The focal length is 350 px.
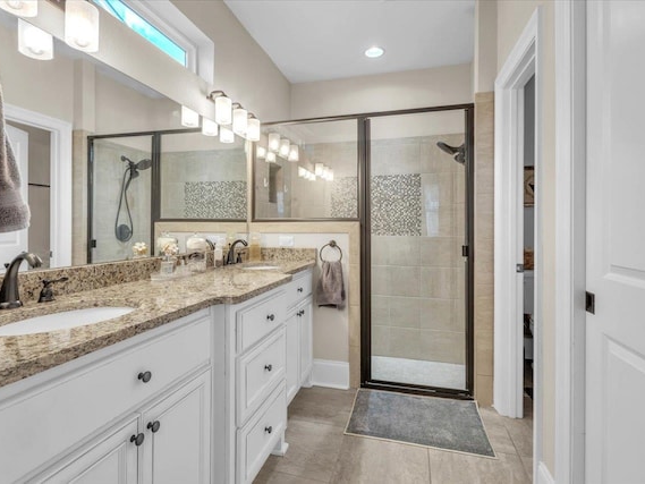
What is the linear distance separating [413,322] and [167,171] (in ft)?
6.48

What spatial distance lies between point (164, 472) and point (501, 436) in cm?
179

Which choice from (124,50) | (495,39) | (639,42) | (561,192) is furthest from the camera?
(495,39)

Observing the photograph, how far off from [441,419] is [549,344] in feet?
3.26

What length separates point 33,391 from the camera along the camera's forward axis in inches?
25.6

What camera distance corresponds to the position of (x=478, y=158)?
2.31m

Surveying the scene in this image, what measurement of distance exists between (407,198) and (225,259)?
139 centimetres

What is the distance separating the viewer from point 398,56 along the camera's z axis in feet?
10.1

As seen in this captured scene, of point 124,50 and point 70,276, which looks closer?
point 70,276

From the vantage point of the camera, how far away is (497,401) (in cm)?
226

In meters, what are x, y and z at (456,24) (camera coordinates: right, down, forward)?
(0.98, -1.61, 2.64)

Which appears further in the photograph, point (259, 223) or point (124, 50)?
point (259, 223)

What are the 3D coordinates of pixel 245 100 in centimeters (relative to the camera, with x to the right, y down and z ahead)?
(-59, -108, 269)

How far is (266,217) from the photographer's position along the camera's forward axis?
2847 mm

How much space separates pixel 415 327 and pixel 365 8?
2288 mm

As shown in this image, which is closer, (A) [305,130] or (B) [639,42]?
(B) [639,42]

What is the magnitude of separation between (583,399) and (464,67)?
9.70 feet

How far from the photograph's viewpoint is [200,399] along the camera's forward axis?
118 centimetres

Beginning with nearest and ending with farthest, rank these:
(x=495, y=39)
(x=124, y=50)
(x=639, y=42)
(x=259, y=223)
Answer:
1. (x=639, y=42)
2. (x=124, y=50)
3. (x=495, y=39)
4. (x=259, y=223)

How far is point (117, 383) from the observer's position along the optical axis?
33.0 inches

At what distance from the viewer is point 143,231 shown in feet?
5.70

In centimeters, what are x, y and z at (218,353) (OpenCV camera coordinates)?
(-38, 40, 127)

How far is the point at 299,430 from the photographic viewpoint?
2.01 metres
